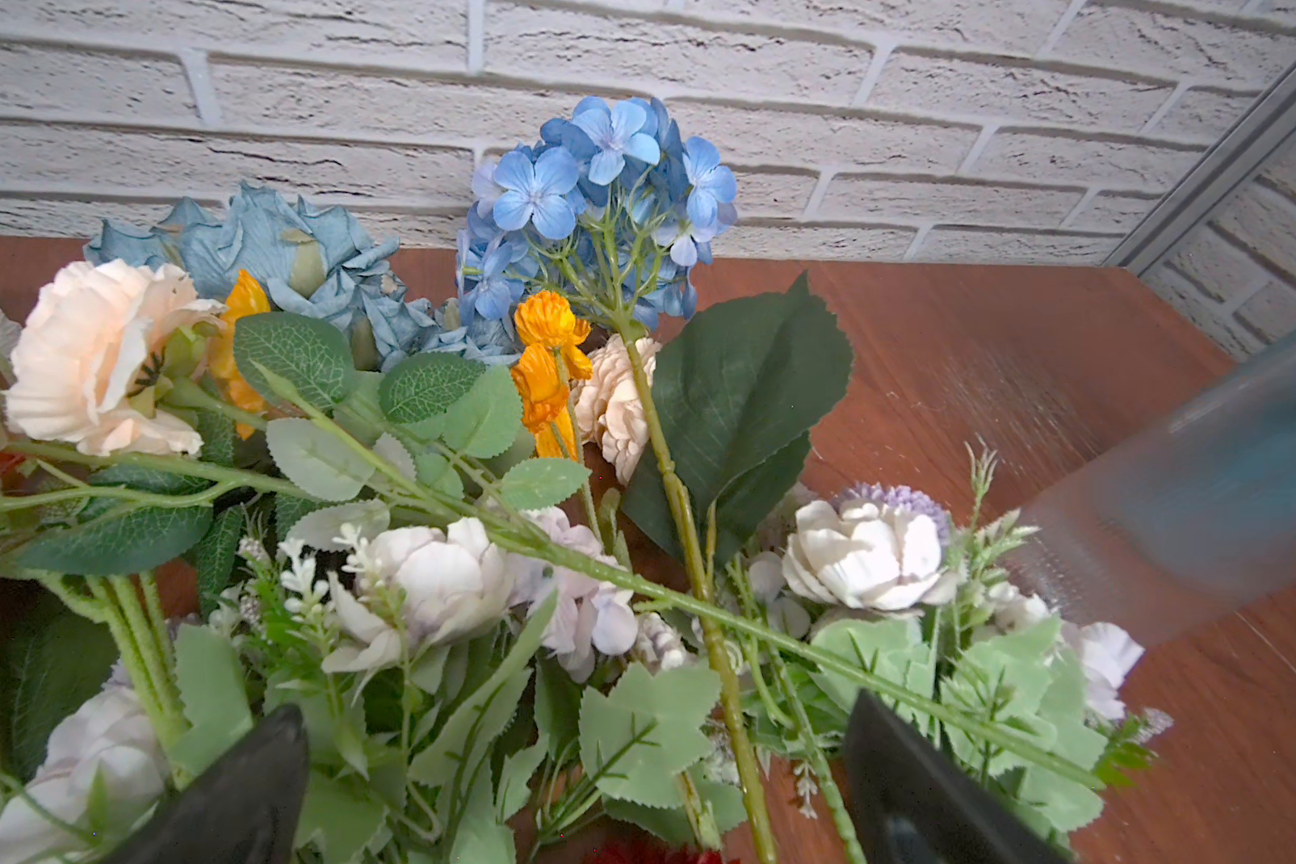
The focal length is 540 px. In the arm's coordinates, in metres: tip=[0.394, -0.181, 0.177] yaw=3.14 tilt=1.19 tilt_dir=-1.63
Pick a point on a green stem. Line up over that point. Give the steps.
Green stem: pixel (751, 783)
Going straight down, the gripper lands at: (515, 843)
Error right in the picture: about 0.086 m
Error up in the picture: about 0.013 m
Picture right, in the arm's axes = (cos(yaw), sin(yaw)) = (cos(3.14), sin(3.14)) = (-1.000, 0.002)
Picture up, in the arm's axes = (-sin(yaw), cos(yaw)) = (-0.002, -1.000)
Move = error right * picture right + error up * picture up = 0.086 * (-1.000, 0.002) + 0.013 * (-0.002, -1.000) = (-0.086, -0.013) m
New position = tip + move = (0.394, -0.181) + (-0.086, -0.013) = (0.308, -0.194) m
Distance to move = sqrt((-0.086)^2 + (-0.013)^2) = 0.087 m
Lined up to begin with (within 0.02 m)? 0.087 >= 0.02, so no
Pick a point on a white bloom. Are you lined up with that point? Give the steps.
White bloom: pixel (111, 312)
Going straight down, the gripper lands at: (515, 843)
Error right in the picture: about -0.142 m
Error up in the picture: about 0.114 m
Picture right, in the arm's axes = (cos(yaw), sin(yaw)) = (cos(3.14), sin(3.14)) = (-1.000, 0.002)
Picture up, in the arm's axes = (-sin(yaw), cos(yaw)) = (-0.002, -1.000)
Move = error right * picture right + error up * picture up = -0.142 * (-1.000, 0.002) + 0.114 * (-0.002, -1.000) = (0.142, -0.114) m
New position = tip + move = (0.394, -0.181) + (0.142, -0.114) = (0.536, -0.295) m
Distance to move = sqrt(0.142^2 + (-0.114)^2) = 0.182 m
Lined up (within 0.02 m)? 0.182 >= 0.02, so no
